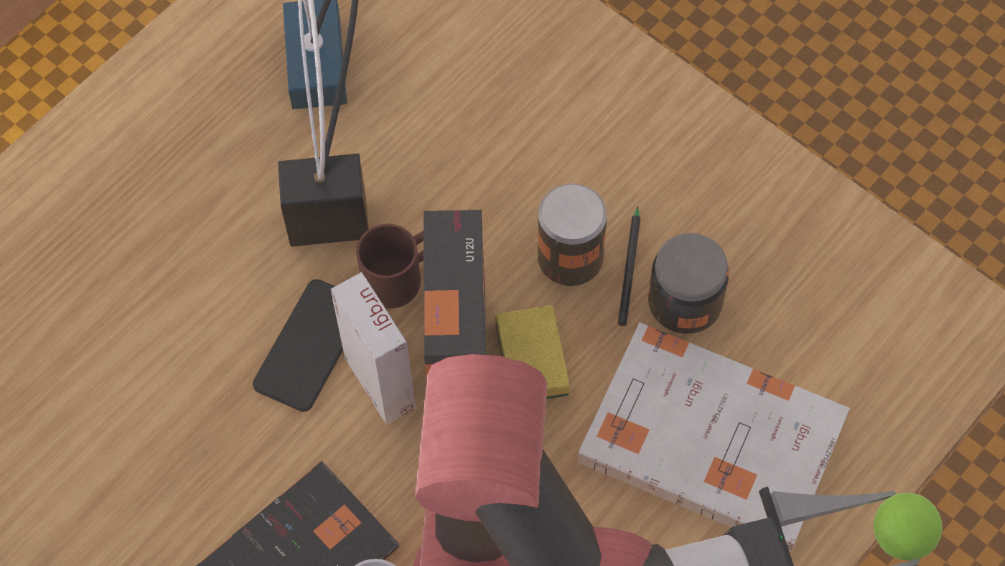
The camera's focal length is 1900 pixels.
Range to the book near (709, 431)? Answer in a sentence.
The camera sees the book near (709, 431) at a depth of 2.01 m.
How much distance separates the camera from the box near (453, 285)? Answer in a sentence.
The box near (453, 285) sits 1.89 m from the camera.
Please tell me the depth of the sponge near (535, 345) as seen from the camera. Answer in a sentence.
In camera coordinates, the sponge near (535, 345) has a depth of 2.05 m.
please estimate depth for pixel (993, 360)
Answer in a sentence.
Measured from the camera, pixel (993, 360) is 2.07 m away.
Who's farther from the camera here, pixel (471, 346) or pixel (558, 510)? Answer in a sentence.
As for pixel (471, 346) and pixel (558, 510), the farther away is pixel (471, 346).
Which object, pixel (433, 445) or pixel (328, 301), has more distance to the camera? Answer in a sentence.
From the camera's viewpoint, the farther of pixel (433, 445) and pixel (328, 301) is pixel (328, 301).
